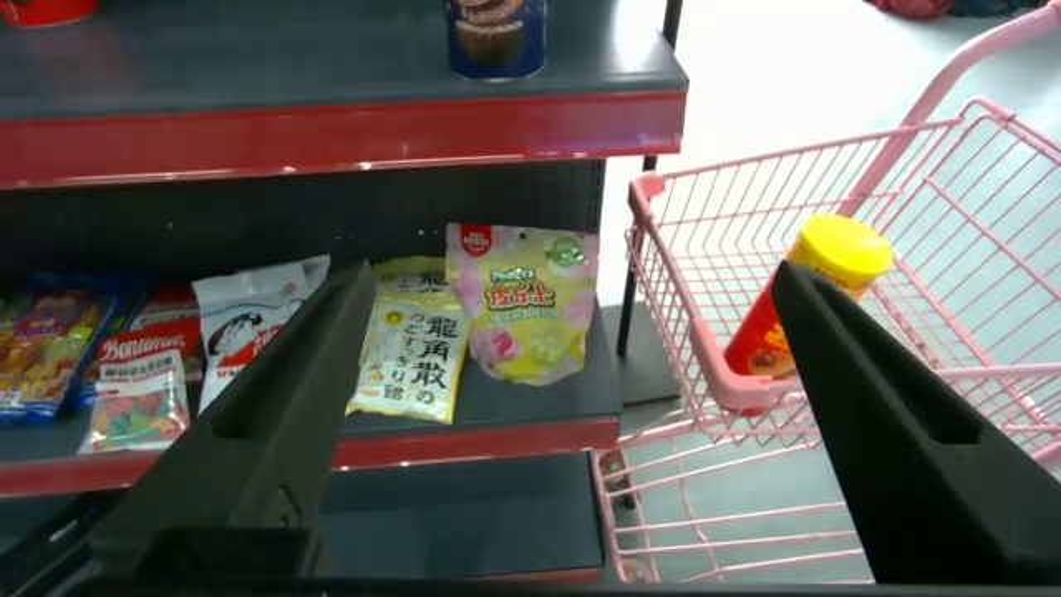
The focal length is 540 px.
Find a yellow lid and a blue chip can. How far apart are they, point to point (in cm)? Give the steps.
Yellow lid: at (846, 242), depth: about 41.4 cm
Blue chip can: at (494, 27), depth: about 32.5 cm
Gap in the image plane: about 29.1 cm
Depth gap = 41.4 - 32.5 = 8.9 cm
Straight-line distance = sqrt(gap in the image plane^2 + depth gap^2) = sqrt(29.1^2 + 8.9^2) = 30.4 cm
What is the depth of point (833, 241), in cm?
41.4
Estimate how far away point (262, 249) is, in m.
0.79
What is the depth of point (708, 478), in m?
1.17
